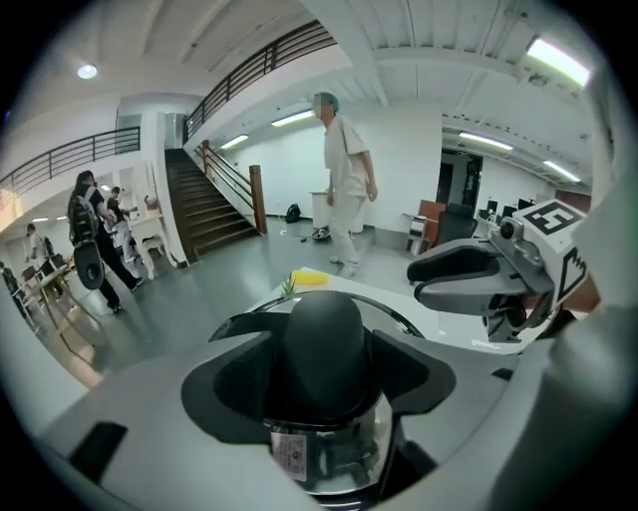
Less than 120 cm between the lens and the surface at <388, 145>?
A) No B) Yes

A) No

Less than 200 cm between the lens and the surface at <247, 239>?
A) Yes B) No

B) No

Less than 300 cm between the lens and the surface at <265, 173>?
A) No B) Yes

A) No

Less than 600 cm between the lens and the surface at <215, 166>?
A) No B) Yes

B) Yes

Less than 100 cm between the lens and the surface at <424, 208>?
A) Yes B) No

B) No

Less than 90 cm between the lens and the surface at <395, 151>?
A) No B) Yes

A) No

